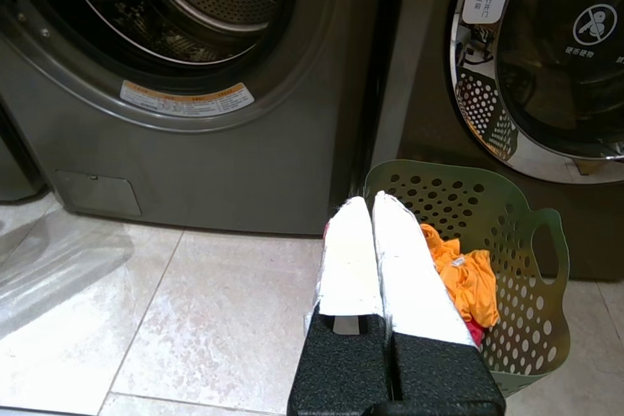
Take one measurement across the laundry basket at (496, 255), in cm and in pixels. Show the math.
Physical size ≈ 37.1 cm
Opposite edges: (434, 163), (566, 356)
Size in pixels = √((566 − 434)² + (356 − 163)²) = 234 px
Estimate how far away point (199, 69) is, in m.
0.72
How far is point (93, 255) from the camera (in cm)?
89.5
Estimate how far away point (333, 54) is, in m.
0.64
